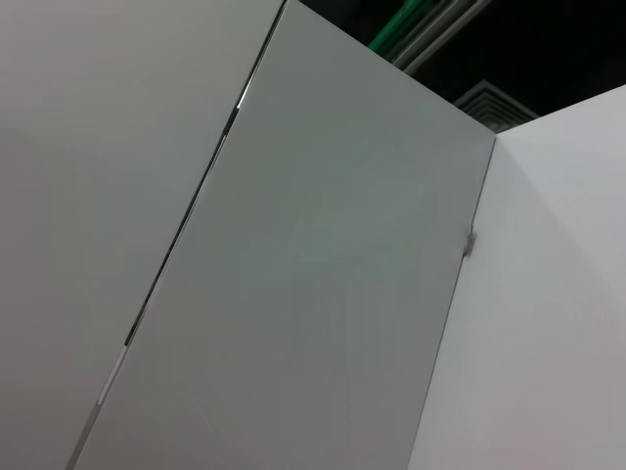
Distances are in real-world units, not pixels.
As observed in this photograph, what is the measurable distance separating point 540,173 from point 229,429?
0.541m

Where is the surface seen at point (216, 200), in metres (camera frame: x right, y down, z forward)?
(-0.129, -0.046, 0.741)

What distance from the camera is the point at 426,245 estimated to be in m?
0.873

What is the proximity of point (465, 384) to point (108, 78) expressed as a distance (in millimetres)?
600

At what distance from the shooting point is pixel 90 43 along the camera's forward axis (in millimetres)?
697

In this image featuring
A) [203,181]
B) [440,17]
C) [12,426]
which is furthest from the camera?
[440,17]

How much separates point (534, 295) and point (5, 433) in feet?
2.076

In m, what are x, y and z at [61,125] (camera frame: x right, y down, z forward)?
(-0.293, -0.126, 0.677)

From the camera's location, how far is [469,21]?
8.282 feet

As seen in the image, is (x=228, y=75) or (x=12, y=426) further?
(x=228, y=75)

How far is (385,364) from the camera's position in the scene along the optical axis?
0.829 m

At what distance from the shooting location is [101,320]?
0.674 m

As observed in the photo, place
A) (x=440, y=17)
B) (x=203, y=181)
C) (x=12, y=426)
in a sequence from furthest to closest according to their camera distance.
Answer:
1. (x=440, y=17)
2. (x=203, y=181)
3. (x=12, y=426)

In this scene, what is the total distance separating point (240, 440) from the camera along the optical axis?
729mm

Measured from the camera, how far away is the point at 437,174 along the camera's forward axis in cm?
88.8

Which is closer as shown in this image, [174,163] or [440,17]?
[174,163]

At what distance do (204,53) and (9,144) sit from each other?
0.253m

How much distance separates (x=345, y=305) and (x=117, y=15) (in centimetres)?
46.3

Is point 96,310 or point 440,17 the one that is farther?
point 440,17

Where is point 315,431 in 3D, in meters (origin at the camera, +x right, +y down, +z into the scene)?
(-0.005, 0.253, 0.774)

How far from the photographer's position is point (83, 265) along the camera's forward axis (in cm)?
67.2

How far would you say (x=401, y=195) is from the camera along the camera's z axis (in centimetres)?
85.8

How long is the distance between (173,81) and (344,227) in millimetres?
291
